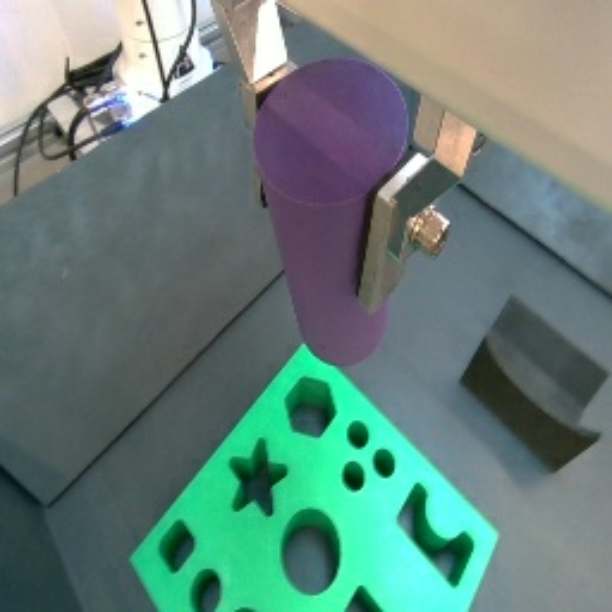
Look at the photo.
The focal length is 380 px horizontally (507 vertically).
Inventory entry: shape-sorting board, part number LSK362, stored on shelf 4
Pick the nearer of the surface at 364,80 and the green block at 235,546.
surface at 364,80

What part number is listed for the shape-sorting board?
The part number is LSK362.

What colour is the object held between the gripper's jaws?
It is purple.

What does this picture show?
A metal gripper holds a purple cylinder above a green board with shaped holes, with a dark curved block lying nearby on a grey surface.

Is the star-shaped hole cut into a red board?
No, the board is green.

